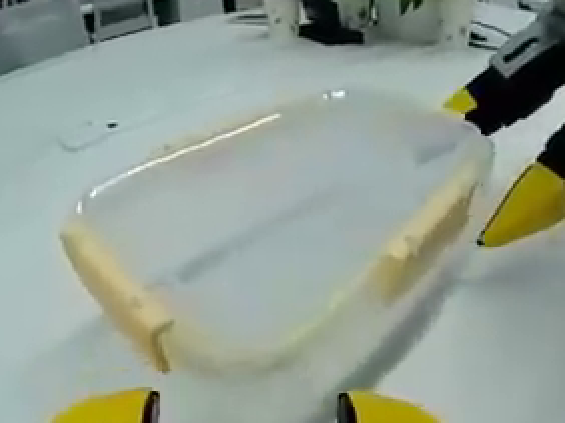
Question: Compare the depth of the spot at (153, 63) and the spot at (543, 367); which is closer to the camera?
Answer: the spot at (543, 367)

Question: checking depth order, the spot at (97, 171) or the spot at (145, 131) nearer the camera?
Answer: the spot at (97, 171)

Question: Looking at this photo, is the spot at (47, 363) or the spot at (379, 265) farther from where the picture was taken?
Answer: the spot at (47, 363)

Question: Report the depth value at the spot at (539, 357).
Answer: 161 millimeters

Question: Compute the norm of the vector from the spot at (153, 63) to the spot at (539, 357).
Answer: 662 millimeters

